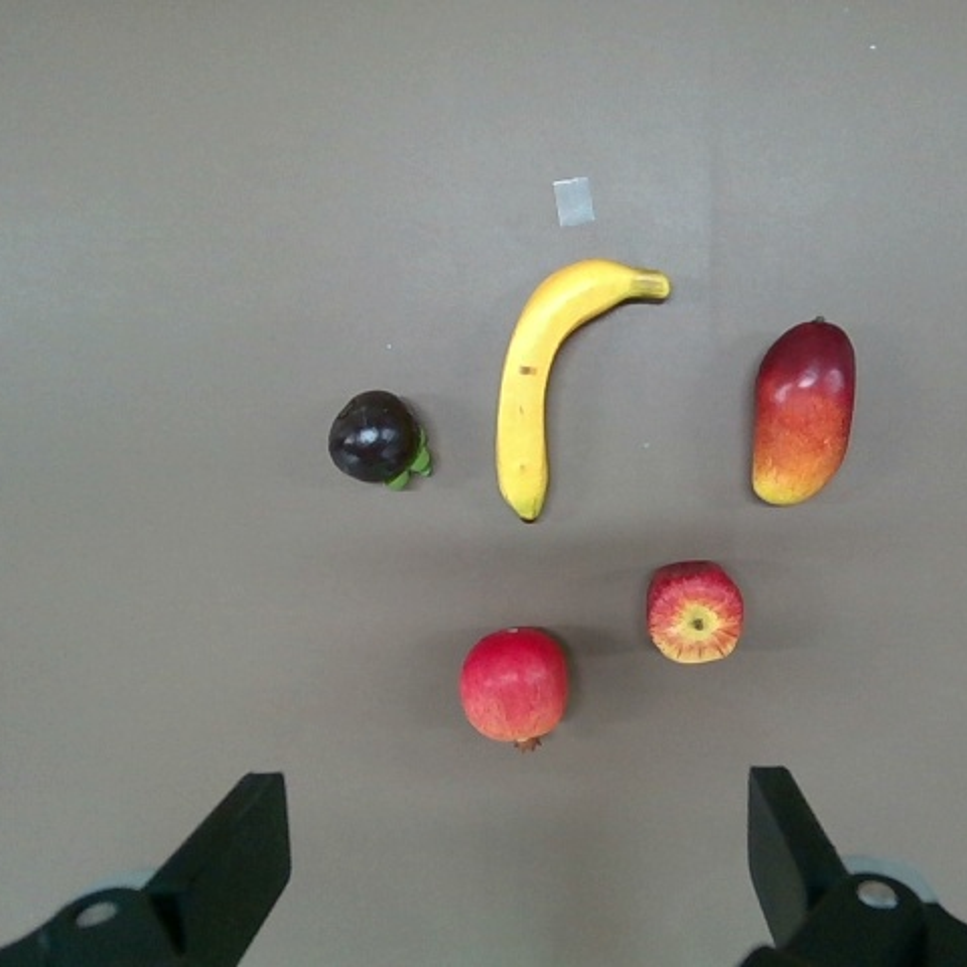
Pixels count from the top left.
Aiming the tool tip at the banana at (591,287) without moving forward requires 2 cm to the right and 16 cm up.
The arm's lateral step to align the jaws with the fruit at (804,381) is 15 cm to the right.
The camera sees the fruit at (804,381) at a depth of 48 cm.
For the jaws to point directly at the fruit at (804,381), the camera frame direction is up.
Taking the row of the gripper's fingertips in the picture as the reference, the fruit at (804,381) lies above it.
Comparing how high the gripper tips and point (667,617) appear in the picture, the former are lower.
